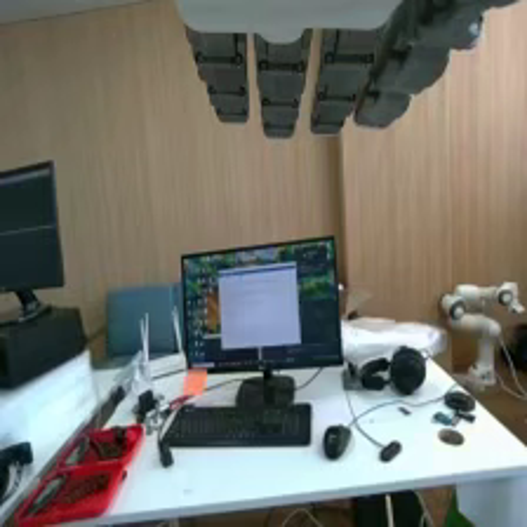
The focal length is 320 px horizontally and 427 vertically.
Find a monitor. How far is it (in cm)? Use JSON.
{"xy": [262, 309], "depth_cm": 110.1}
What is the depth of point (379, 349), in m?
1.127
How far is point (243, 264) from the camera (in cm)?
111.5
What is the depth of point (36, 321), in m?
1.125
